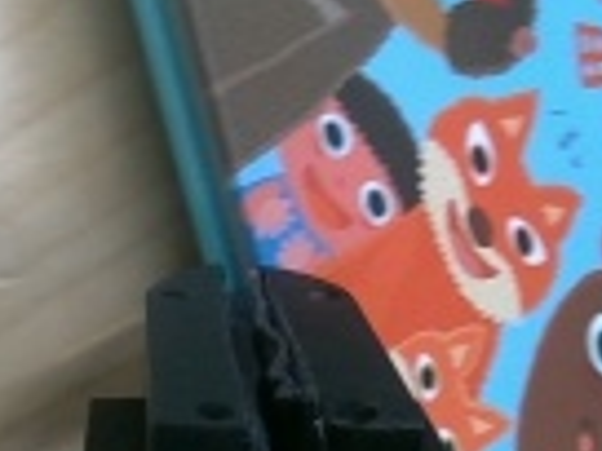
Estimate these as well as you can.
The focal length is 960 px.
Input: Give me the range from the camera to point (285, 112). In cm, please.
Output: 10.9 centimeters
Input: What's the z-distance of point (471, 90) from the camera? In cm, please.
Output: 14.0 centimeters
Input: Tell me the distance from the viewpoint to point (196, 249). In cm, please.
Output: 11.5 centimeters
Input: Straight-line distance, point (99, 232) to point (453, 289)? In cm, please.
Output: 4.6 centimeters
